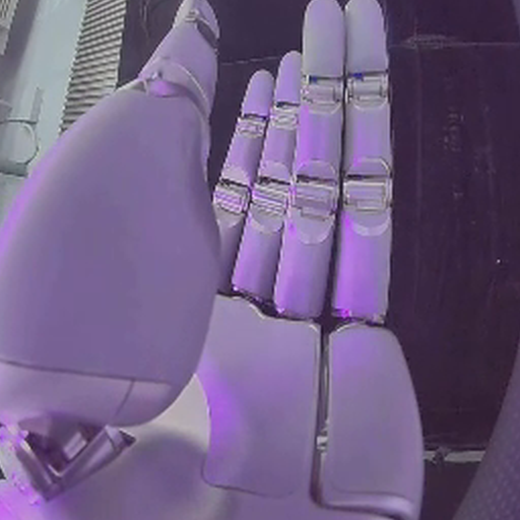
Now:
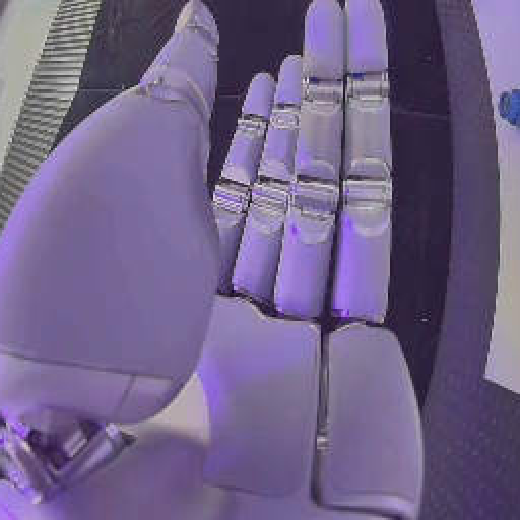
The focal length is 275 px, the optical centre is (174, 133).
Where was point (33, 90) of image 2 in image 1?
[73, 91]
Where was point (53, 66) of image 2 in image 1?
[90, 64]
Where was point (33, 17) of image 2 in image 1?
[63, 20]
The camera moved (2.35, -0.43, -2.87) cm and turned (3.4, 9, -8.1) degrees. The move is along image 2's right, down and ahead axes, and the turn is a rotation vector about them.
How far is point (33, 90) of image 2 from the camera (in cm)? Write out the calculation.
Match in image 1: (73, 91)
Lens distortion: too large to triangulate
Estimated depth ≈ 133.2 cm
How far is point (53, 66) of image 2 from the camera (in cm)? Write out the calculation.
Match in image 1: (90, 64)
Lens distortion: too large to triangulate
Estimated depth ≈ 130.5 cm
